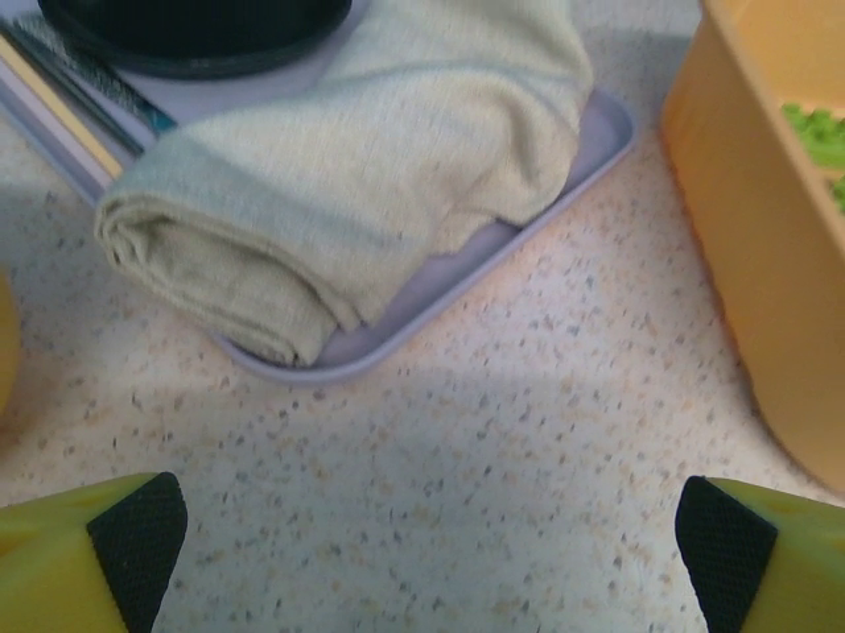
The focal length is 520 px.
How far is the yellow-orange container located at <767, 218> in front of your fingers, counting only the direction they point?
10.0 cm
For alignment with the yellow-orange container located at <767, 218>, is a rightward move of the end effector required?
yes
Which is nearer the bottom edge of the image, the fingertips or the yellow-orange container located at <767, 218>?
the fingertips
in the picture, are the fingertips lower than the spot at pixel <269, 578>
no
